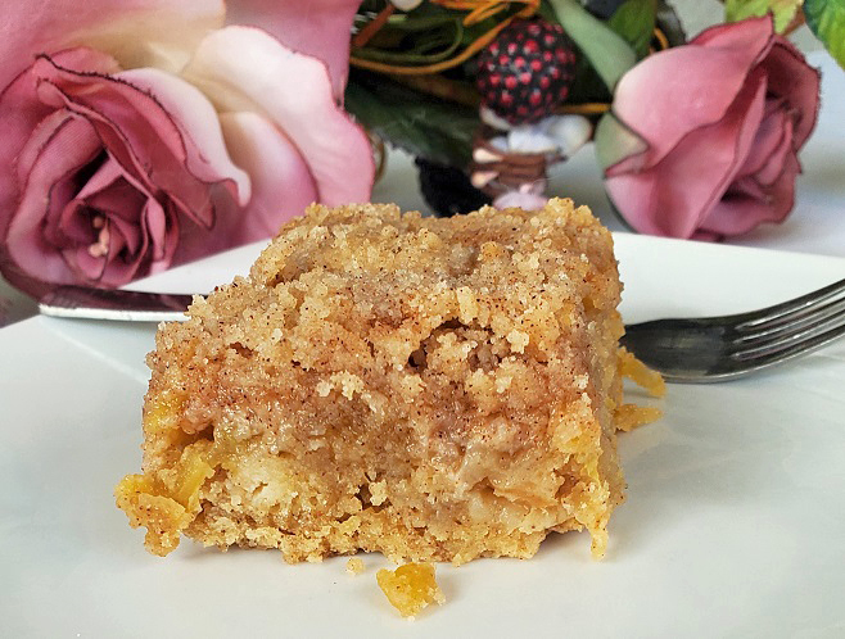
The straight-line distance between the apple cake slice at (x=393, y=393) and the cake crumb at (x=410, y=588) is 29 millimeters.
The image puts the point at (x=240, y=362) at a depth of 247 millimeters.
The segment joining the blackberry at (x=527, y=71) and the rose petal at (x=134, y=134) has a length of 85 millimeters.
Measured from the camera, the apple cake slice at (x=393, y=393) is 245 millimeters away.
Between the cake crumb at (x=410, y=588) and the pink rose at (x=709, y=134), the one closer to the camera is the cake crumb.
